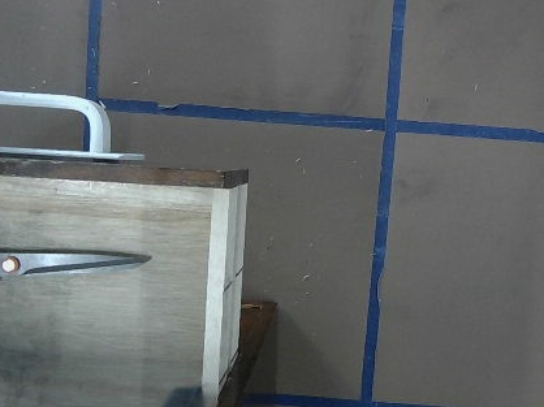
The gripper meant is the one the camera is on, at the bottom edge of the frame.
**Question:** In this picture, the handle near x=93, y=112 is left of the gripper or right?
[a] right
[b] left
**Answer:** b

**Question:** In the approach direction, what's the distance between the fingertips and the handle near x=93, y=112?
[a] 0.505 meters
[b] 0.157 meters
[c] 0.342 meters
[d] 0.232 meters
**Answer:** d

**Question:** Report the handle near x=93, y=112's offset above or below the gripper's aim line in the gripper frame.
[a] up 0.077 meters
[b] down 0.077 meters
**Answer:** a

